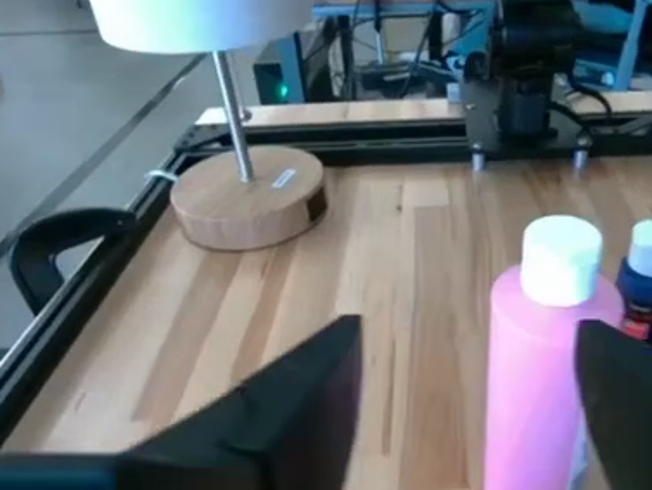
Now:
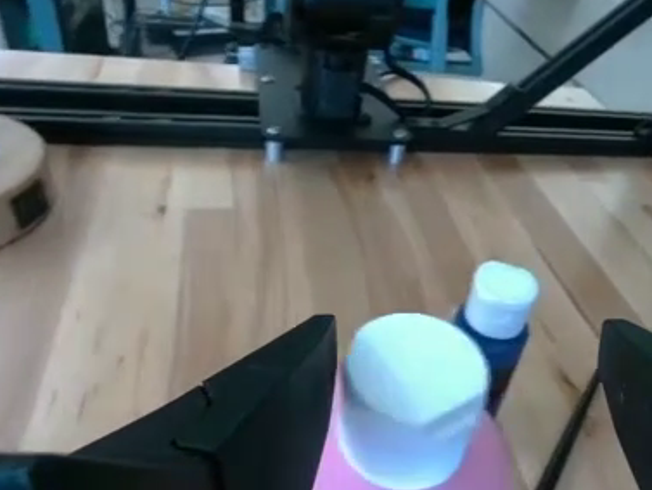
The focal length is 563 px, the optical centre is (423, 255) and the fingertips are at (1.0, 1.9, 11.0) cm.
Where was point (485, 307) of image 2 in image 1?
[641, 251]
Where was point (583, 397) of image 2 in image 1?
out of view
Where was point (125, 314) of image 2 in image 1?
[380, 275]
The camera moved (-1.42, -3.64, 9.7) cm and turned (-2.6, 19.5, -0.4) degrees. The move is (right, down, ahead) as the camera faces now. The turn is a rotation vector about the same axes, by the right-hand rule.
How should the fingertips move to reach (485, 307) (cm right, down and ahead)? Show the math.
Match in image 1: (641, 251)
Lens distortion: small
Corrected for the turn = (641, 251) rotated by (2.6, -19.5, 0.4) degrees = (440, 227)
Parallax in y = 227 - 307 = -80 px
Pixels from centre = 227 - 255 = -28 px
Depth = (focal length * move down - pixels from centre * move ahead) / parallax = (563 * (-3.64) - (-28) * 9.7) / (-80) = (-2049.32 - (-271.6)) / (-80) = -1777.72 / (-80) = 22.2 cm
Right of the camera = (x - centre x) * depth / focal length = (485 - 423) * 22.2 / 563 = 2.4 cm
Down from the camera = (y - centre y) * depth / focal length = (307 - 255) * 22.2 / 563 = 2.1 cm
Offset = (right, down, depth) - fingertips = (2.4, 2.1, 22.2) - (1.0, 1.9, 11.0) = (1.4, 0.2, 11.2) cm
Between the fingers? no
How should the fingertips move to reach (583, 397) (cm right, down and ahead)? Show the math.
Match in image 1: out of view, so can't triangulate
Estimated depth: about 31.3 cm
Right of the camera = (x - centre x) * depth / focal length = (583 - 423) * 31.3 / 563 = 8.9 cm
Down from the camera = (y - centre y) * depth / focal length = (397 - 255) * 31.3 / 563 = 7.9 cm
Offset = (right, down, depth) - fingertips = (8.9, 7.9, 31.3) - (1.0, 1.9, 11.0) = (7.9, 6.0, 20.3) cm
Between the fingers? no
